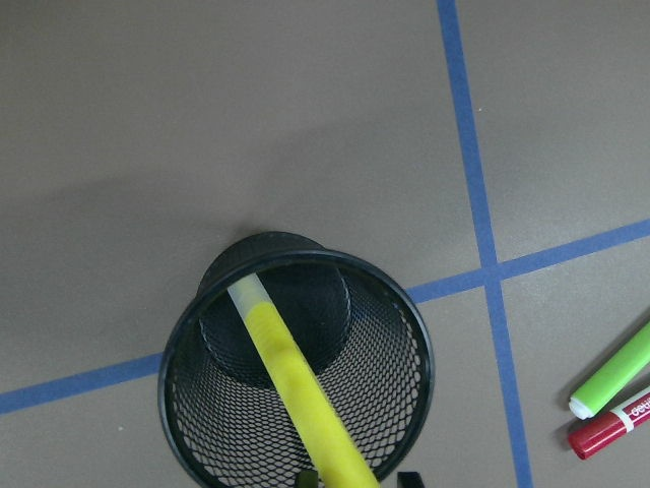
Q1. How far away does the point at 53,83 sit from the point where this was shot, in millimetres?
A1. Somewhere near 214 mm.

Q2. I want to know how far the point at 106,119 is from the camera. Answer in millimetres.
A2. 220 mm.

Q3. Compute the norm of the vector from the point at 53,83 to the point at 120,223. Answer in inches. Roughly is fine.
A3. Roughly 3 in.

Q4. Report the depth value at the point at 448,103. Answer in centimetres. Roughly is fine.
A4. Roughly 25 cm from the viewpoint.

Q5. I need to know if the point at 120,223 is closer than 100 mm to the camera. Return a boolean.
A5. False

